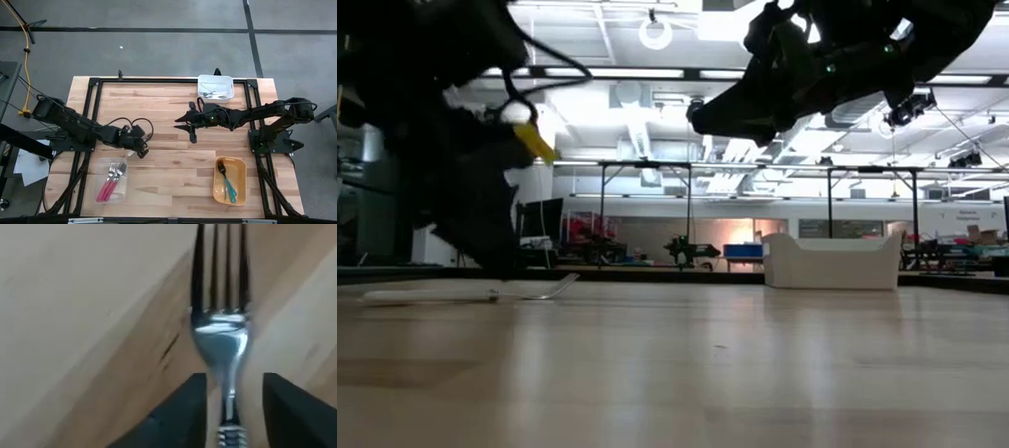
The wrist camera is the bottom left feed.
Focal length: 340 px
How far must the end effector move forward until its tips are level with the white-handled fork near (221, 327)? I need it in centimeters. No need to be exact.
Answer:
2 cm
